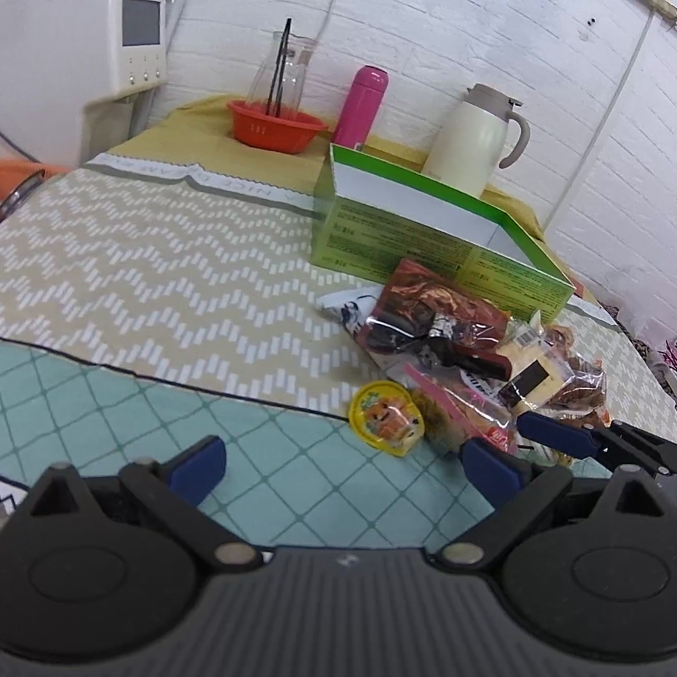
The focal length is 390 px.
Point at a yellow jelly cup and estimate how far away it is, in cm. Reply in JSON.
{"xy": [389, 417], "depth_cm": 22.3}
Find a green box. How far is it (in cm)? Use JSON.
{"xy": [433, 245], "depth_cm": 33.3}
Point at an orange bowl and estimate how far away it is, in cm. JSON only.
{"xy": [277, 125], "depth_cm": 54.1}
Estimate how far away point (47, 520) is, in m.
0.055
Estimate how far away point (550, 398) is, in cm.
28.1
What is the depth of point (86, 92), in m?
0.399
